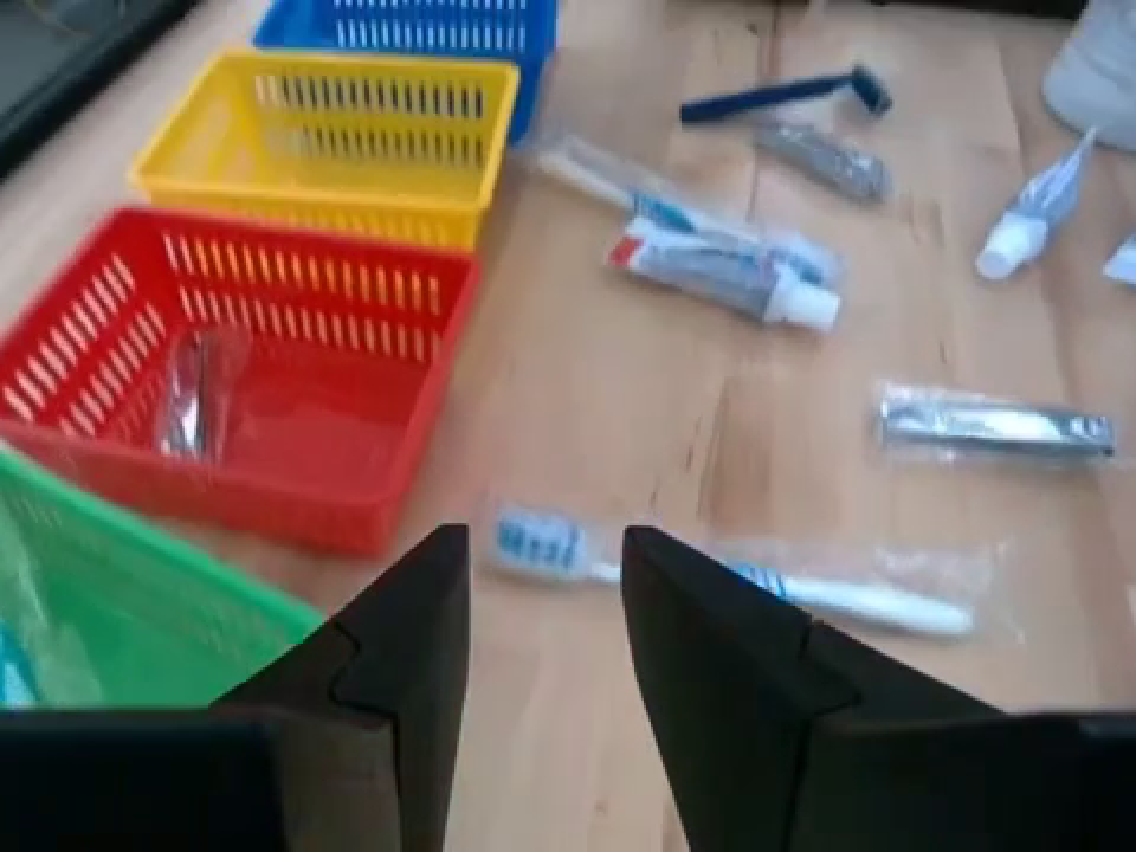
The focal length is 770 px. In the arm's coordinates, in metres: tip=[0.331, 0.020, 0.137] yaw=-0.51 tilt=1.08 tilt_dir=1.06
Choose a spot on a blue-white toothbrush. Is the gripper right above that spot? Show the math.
Blue-white toothbrush: at (872, 604)
Going straight down, the gripper lands at: (518, 835)
Offset right in the image ≈ 0.118 m
Offset up in the image ≈ 0.066 m
Image right, in the arm's axes = (cos(yaw), sin(yaw)) = (cos(-0.51), sin(-0.51)) = (0.873, -0.488)
Image up, in the arm's axes = (-sin(yaw), cos(yaw)) = (0.488, 0.873)
Move = offset right · image right + offset up · image up = 0.118 · (0.873, -0.488) + 0.066 · (0.488, 0.873) = (0.135, 0.000) m
New position = tip + move = (0.331, 0.020) + (0.135, 0.000) = (0.466, 0.020) m
Length of the move = √(0.135² + 0.000²) = 0.135 m
Lined up (within 0.02 m)? 0.135 ≥ 0.02, so no
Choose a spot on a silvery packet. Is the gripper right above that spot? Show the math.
Silvery packet: at (202, 389)
Going straight down, the gripper lands at: (518, 835)
Offset right in the image ≈ -0.121 m
Offset up in the image ≈ 0.158 m
Image right, in the arm's axes = (cos(yaw), sin(yaw)) = (cos(-0.51), sin(-0.51)) = (0.873, -0.488)
Image up, in the arm's axes = (-sin(yaw), cos(yaw)) = (0.488, 0.873)
Move = offset right · image right + offset up · image up = -0.121 · (0.873, -0.488) + 0.158 · (0.488, 0.873) = (-0.029, 0.197) m
New position = tip + move = (0.331, 0.020) + (-0.029, 0.197) = (0.302, 0.217) m
Length of the move = √((-0.029)² + 0.197²) = 0.199 m
Lined up (within 0.02 m)? 0.199 ≥ 0.02, so no
